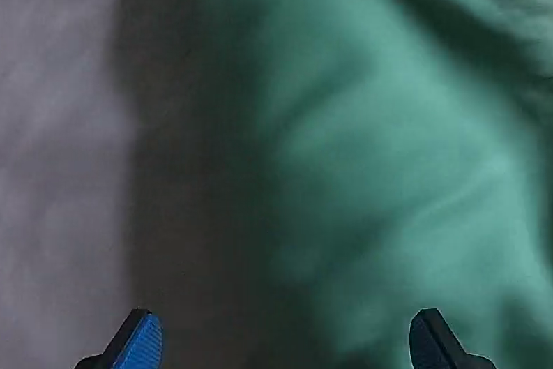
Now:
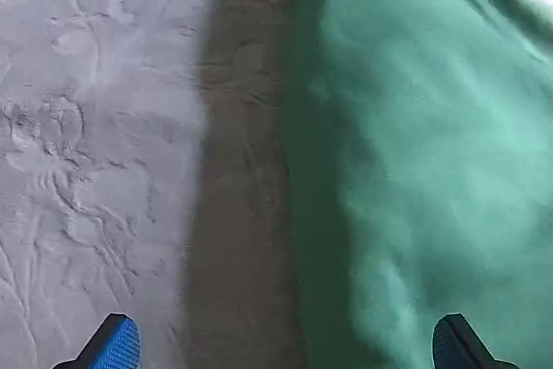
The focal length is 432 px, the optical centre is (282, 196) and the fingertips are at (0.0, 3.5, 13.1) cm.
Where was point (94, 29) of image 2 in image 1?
[42, 61]
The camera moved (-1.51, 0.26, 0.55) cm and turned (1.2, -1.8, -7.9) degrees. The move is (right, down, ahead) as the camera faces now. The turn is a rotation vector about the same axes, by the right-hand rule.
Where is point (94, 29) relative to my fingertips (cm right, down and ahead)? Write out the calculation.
Same point in image 1: (42, 61)
Lens distortion: too large to triangulate
Depth by eye ≈ 21.4 cm
Right of the camera ≈ -10.6 cm
Down from the camera ≈ -9.4 cm
Offset = (right, down, depth) - fingertips = (-10.6, -9.4, 21.4) - (0.0, 3.5, 13.1) = (-10.6, -12.9, 8.3) cm
Between the fingers? no
